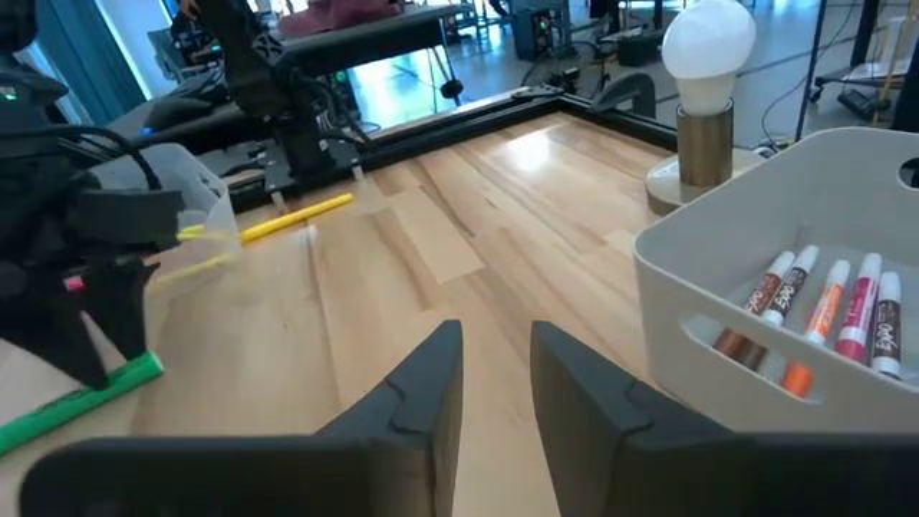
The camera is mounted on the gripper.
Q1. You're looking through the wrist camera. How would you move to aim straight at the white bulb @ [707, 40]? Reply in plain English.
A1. The lateral and vertical move bringing the gripper in line with the white bulb @ [707, 40] is 16.1 centimeters right and 8.6 centimeters up.

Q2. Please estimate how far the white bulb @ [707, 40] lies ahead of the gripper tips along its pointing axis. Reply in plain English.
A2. Along the tool axis, the white bulb @ [707, 40] sits beyond the tool tip by 25.3 centimeters.

